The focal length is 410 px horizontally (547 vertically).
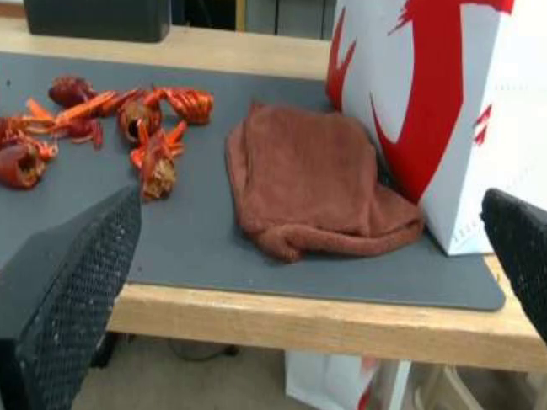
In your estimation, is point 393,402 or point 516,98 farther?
point 393,402

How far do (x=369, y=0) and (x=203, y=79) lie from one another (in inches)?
11.50

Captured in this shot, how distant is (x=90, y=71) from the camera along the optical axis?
0.574 m

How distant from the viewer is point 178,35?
2.647 feet

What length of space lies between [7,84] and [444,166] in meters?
0.516

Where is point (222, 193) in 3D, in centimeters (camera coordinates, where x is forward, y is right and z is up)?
(35.0, -4.4, 0.8)

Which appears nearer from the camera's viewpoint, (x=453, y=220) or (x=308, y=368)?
(x=453, y=220)

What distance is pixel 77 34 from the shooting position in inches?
28.35

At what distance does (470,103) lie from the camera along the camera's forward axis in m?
0.269

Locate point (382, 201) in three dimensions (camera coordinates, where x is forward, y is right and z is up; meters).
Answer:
(0.316, 0.083, 0.002)

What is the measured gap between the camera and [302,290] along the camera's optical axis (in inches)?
10.50

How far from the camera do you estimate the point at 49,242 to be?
0.088m

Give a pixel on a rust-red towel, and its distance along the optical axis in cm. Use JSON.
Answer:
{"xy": [308, 182], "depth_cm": 33.8}

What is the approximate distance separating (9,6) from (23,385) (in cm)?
95.1

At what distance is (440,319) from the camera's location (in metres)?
0.257

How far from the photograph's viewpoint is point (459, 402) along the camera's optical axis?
111.4 cm

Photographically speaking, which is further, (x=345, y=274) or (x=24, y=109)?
(x=24, y=109)

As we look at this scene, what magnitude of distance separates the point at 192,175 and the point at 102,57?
36.4 cm
